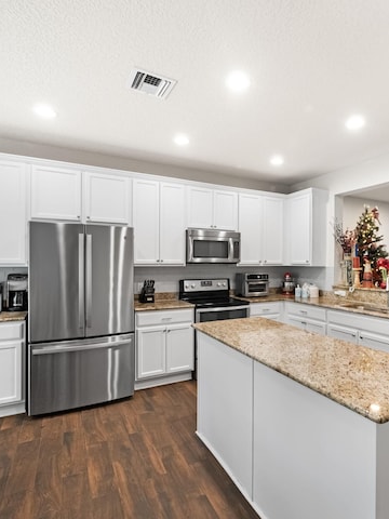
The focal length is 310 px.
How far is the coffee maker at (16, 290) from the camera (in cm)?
314.6
